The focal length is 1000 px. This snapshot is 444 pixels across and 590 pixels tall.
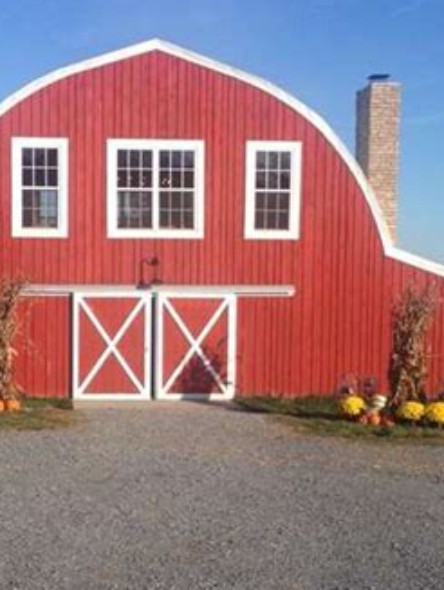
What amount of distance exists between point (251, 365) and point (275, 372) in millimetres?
466

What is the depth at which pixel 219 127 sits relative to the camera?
18708 millimetres

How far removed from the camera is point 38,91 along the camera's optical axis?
18.2 meters

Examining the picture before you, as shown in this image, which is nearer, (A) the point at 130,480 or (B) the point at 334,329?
(A) the point at 130,480

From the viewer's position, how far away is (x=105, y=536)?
26.5 ft

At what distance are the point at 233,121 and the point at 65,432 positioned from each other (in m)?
7.31

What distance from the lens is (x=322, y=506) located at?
9.75m

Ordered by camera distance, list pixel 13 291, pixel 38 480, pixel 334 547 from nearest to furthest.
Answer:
pixel 334 547 → pixel 38 480 → pixel 13 291

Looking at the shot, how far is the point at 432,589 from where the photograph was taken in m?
7.01

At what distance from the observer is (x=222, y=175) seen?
61.4 ft

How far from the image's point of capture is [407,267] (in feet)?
63.1

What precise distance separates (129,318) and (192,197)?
2545 millimetres

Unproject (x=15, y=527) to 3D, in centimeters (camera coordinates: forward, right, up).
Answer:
(829, -175, -198)

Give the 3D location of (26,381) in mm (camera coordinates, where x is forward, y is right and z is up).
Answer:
(18242, -3627, -1601)

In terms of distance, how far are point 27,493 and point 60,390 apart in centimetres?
865

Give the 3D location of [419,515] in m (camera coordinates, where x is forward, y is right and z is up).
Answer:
(9.56, 1.87, -2.09)

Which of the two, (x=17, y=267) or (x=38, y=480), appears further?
(x=17, y=267)

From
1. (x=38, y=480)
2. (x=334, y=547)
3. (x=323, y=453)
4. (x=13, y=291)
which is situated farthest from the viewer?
(x=13, y=291)

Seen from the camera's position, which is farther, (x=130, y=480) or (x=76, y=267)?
(x=76, y=267)

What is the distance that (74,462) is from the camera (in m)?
11.7

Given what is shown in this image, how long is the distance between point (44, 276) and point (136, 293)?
1.73 meters

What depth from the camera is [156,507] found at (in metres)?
9.30

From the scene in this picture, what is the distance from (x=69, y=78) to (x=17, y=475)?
9535mm
